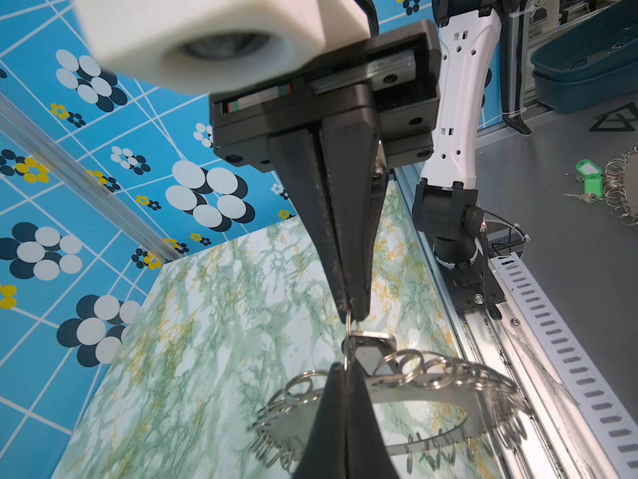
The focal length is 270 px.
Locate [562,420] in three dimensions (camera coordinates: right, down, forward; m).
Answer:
(0.259, 0.181, 0.273)

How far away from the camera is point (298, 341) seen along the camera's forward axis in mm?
476

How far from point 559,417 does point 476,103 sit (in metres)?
0.34

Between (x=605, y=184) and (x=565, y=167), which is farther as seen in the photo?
(x=565, y=167)

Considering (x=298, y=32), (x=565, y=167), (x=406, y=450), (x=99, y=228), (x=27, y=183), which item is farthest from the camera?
(x=99, y=228)

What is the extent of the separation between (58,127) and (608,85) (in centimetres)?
117.0

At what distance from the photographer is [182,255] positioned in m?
0.91

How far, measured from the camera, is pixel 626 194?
1.208 feet

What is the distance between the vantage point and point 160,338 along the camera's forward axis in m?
0.63

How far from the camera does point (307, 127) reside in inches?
4.14

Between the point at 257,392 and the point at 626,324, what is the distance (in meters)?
0.50

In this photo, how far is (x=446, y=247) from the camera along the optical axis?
1.346 feet

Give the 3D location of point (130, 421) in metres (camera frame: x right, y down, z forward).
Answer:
(-0.328, 0.296, 0.525)

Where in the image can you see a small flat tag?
(371, 352)

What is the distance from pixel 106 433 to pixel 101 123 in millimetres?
575

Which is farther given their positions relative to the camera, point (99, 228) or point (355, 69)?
point (99, 228)

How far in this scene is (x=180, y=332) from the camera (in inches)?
24.36

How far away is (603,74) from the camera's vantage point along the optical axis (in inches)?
18.21
